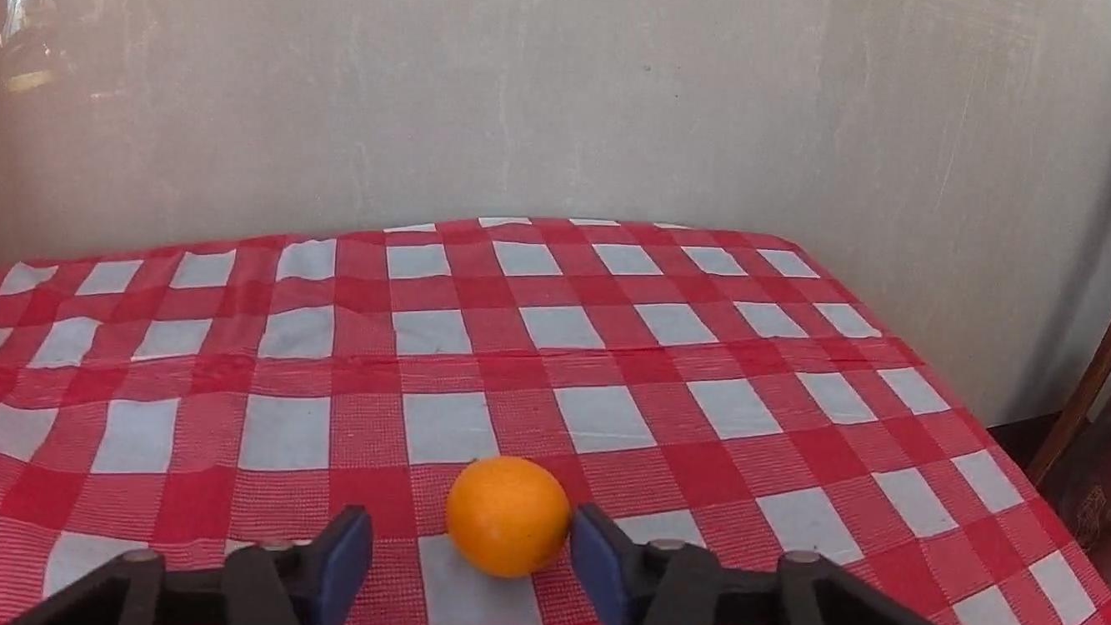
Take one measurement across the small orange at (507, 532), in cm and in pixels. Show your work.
Physical size ≈ 2.7 cm
Opposite edges: (507, 456), (507, 577)
Size in pixels = 577 - 456 = 121 px
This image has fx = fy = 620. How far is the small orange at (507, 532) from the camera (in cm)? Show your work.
Depth = focal length × physical size / size in pixels = 620 × 2.7 / 121 = 13.8 cm
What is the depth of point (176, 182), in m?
0.31
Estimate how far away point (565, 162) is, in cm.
35.0
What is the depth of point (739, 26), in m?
0.31
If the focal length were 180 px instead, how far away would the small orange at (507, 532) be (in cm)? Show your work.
Depth = focal length × physical size / size in pixels = 180 × 2.7 / 121 = 4.0 cm
